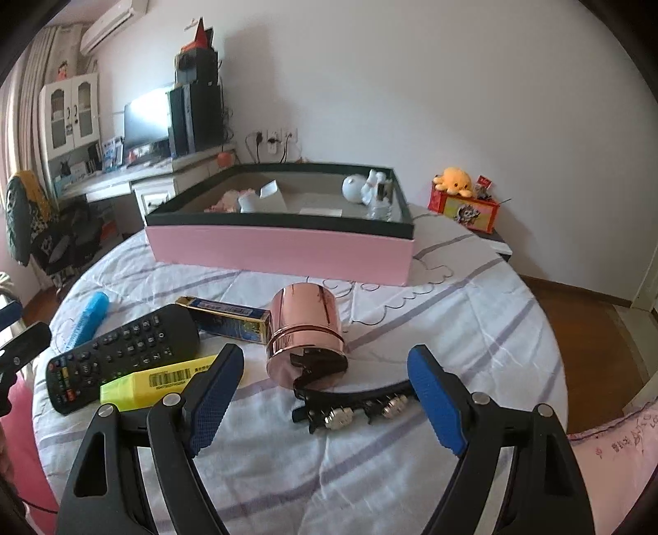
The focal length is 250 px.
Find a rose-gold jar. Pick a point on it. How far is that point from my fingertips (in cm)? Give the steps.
Where the fingertips would meet: at (326, 352), depth ≈ 12.9 cm
Rose-gold jar: at (304, 312), depth ≈ 13.9 cm
Forward = object depth - fingertip depth = 13.9 - 12.9 = 1.0 cm
Right of the fingertips ≈ -1.2 cm
Down from the fingertips ≈ -2.0 cm
Straight-line distance = sqrt(forward^2 + right^2 + down^2) = sqrt(1.0^2 + (-1.2)^2 + (-2.0)^2) = 2.5 cm
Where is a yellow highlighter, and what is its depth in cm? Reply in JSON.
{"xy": [140, 389], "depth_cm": 11.3}
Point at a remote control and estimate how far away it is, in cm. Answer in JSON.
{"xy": [163, 337], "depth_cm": 14.6}
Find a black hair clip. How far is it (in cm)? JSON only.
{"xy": [325, 409], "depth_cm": 11.9}
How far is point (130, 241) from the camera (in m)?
0.292
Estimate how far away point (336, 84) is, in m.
0.967
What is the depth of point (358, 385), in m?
0.141
